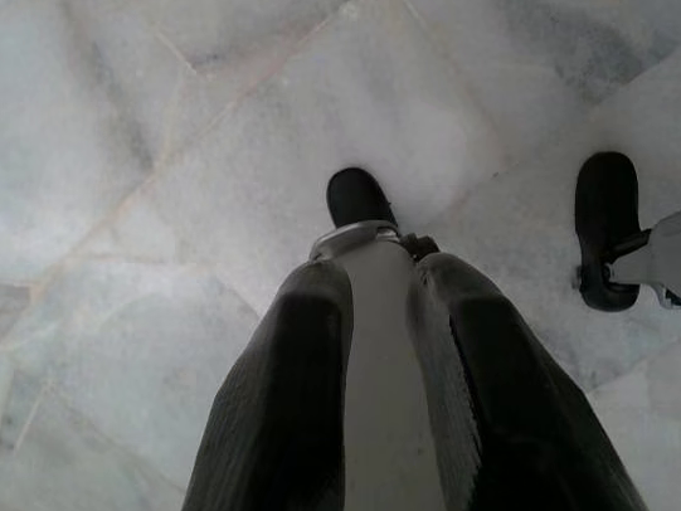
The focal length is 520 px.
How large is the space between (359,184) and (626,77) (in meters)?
0.338

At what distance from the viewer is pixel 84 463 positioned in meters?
0.730

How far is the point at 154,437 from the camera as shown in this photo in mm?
717

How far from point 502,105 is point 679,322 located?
0.364m

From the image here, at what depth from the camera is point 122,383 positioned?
0.700m

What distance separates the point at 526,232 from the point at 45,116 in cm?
61.2

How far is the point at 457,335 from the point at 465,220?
58.3 cm

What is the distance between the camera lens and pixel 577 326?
25.94 inches

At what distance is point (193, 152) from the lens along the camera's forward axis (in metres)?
0.625

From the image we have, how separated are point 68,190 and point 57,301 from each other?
15.0 centimetres

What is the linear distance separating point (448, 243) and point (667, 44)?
34.0cm

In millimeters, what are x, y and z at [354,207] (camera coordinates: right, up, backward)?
(16, 56, -591)

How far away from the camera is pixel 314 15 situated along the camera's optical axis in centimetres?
58.4

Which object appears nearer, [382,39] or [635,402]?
[382,39]

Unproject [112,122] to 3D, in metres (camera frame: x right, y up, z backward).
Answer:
(-0.280, 0.163, -0.620)

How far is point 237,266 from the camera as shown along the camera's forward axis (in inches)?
25.81

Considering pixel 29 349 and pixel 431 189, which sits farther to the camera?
pixel 29 349

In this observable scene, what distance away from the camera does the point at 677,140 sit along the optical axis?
60.6cm

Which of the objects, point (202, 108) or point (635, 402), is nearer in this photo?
point (202, 108)

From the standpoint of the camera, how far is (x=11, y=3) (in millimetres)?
594

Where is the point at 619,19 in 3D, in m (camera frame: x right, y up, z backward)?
(0.321, 0.271, -0.575)
